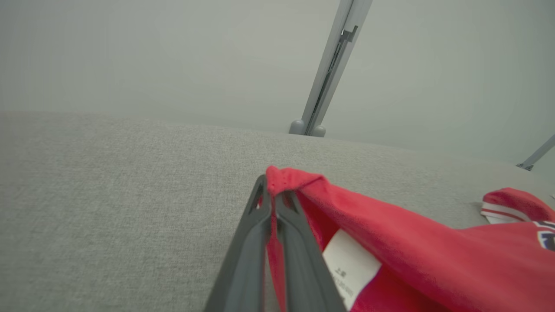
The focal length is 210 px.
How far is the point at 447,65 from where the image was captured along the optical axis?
1.884 ft

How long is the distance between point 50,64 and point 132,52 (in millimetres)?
199

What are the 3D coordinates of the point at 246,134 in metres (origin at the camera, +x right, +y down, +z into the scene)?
(-0.044, -0.041, 0.300)

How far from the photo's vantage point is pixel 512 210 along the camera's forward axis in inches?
9.19

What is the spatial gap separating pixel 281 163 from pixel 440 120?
28.14 inches

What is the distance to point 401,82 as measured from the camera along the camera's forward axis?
59.4cm

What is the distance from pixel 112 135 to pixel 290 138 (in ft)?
0.711

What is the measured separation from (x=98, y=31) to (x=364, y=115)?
27.83 inches

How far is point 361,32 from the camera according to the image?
1.645 ft

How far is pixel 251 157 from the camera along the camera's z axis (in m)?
0.246

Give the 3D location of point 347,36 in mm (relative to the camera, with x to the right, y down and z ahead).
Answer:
(169, -308, 509)

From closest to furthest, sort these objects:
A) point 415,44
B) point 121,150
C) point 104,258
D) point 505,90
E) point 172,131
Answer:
point 104,258 < point 121,150 < point 172,131 < point 415,44 < point 505,90

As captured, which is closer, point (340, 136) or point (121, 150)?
point (121, 150)

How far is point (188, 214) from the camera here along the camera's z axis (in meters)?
0.165

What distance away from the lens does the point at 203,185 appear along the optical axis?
0.633ft

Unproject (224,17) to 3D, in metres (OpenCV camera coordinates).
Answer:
(-0.116, -0.321, 0.461)

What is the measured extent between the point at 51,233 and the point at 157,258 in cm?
7.2

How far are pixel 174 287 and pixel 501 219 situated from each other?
13.51 inches

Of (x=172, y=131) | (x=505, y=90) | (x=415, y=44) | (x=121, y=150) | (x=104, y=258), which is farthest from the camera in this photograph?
(x=505, y=90)

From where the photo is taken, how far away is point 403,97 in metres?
0.625

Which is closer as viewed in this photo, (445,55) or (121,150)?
(121,150)

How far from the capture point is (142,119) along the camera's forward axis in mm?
280

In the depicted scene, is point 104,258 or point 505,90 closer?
point 104,258
